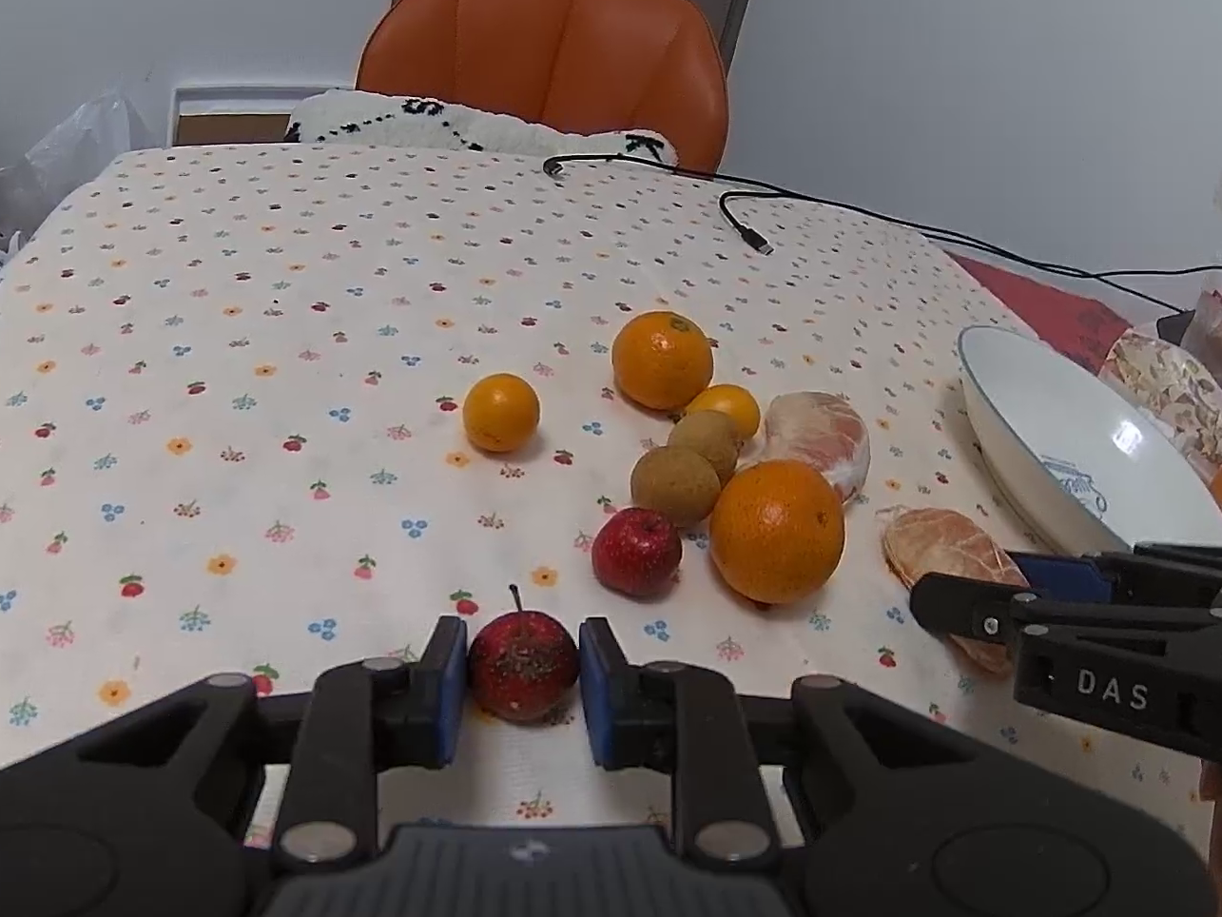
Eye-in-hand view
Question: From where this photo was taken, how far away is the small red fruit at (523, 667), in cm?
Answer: Around 14.4 centimeters.

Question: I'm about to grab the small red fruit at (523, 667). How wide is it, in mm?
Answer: It's about 25 millimeters across.

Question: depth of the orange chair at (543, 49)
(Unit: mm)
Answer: 835 millimeters or so.

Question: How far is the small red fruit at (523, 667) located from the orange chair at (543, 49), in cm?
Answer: It comes to 91.7 centimeters.

